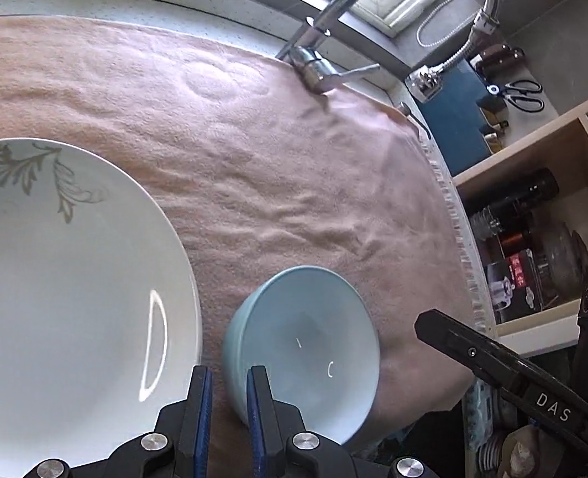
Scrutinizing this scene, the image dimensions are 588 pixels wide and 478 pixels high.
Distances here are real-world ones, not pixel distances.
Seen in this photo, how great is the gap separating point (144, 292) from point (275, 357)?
9.2 cm

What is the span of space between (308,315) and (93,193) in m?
0.149

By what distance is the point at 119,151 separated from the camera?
0.217 m

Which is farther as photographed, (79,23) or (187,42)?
(187,42)

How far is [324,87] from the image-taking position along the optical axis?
41.8 centimetres

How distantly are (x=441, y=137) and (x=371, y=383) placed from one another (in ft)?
1.988

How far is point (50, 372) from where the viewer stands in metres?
0.125

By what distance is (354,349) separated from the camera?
0.723ft

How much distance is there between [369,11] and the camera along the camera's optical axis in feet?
2.120

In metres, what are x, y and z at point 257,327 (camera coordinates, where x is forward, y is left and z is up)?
(0.195, 0.021, -0.052)

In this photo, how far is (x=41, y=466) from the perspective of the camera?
0.048 meters

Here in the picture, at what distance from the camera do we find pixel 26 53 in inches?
7.81

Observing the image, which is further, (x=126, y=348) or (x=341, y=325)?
(x=341, y=325)

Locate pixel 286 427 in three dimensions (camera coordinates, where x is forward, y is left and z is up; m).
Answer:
(0.083, 0.000, -0.051)

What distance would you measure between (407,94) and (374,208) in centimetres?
43.9

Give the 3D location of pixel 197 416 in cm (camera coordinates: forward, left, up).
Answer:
(8.2, 2.5, -4.9)

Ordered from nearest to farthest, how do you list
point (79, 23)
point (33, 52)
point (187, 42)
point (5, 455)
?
1. point (5, 455)
2. point (33, 52)
3. point (79, 23)
4. point (187, 42)

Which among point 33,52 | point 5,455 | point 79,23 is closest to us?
point 5,455

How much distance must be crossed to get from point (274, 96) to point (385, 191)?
0.176m

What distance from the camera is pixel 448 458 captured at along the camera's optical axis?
0.932m

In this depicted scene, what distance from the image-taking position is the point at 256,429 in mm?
80

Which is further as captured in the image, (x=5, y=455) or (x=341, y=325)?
(x=341, y=325)

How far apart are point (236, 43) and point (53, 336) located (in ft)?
1.529
